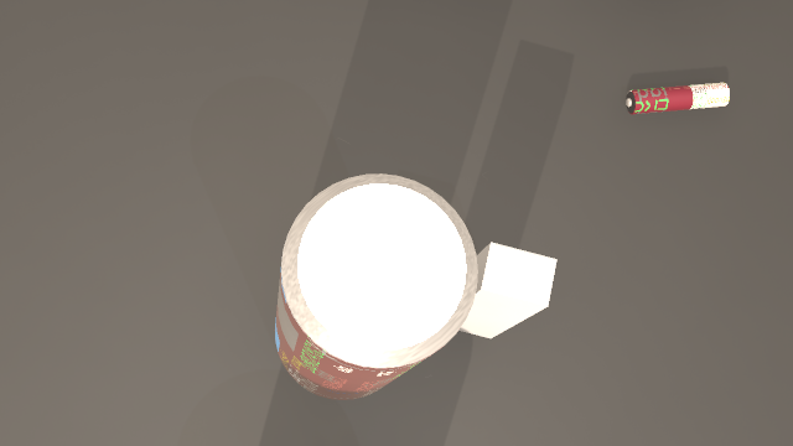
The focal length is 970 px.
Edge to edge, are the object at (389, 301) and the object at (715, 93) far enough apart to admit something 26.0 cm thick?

no

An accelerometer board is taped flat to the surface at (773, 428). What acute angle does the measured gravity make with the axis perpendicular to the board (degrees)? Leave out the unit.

0

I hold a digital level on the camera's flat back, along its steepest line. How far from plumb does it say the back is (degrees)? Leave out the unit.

74

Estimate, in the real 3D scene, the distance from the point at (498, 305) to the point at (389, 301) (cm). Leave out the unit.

8.3

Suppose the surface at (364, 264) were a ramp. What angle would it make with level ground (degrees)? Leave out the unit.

0

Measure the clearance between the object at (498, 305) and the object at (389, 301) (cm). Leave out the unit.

1.2

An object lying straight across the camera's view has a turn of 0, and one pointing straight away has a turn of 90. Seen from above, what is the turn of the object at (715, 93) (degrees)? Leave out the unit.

8

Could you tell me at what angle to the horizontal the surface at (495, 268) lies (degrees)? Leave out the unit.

2

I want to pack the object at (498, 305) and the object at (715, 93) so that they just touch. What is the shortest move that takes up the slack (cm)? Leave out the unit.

10.2

